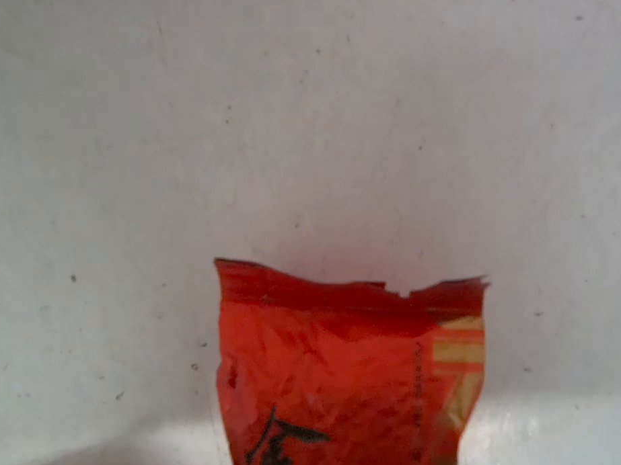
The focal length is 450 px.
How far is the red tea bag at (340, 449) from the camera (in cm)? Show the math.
True size ≈ 4.2 cm
Edges: (231, 449), (456, 449)
Size in pixels = 456 - 231 = 225 px
Depth = focal length × true size / size in pixels = 450 × 4.2 / 225 = 8.4 cm
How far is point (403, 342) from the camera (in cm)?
8.3
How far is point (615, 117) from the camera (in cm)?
9.9
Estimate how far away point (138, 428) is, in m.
0.112
